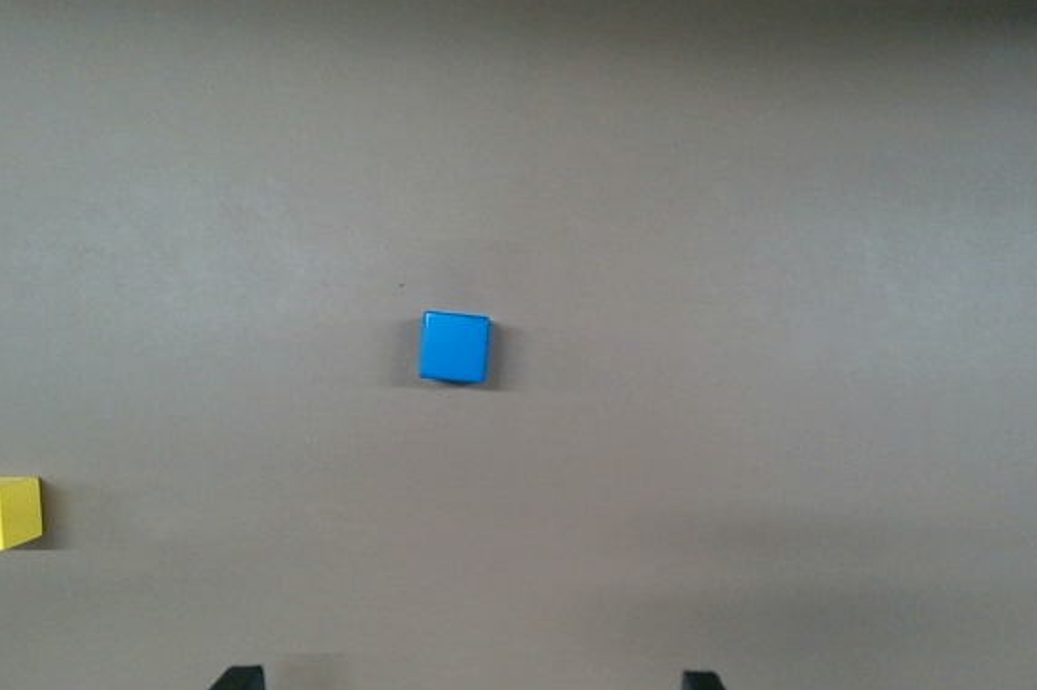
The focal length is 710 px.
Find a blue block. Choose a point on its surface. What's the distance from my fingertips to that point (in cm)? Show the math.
Where the fingertips would meet: pixel (481, 688), depth ≈ 16.4 cm
Blue block: pixel (456, 339), depth ≈ 52.6 cm
Ahead = object depth - fingertip depth = 52.6 - 16.4 = 36.2 cm
Right of the fingertips ≈ -4.2 cm
Down from the fingertips ≈ -12.9 cm
Distance = √(ahead² + right² + down²) = √(36.2² + (-4.2)² + (-12.9)²) = 38.7 cm
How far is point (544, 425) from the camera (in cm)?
58.8
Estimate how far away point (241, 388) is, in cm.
57.6
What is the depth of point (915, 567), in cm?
61.3
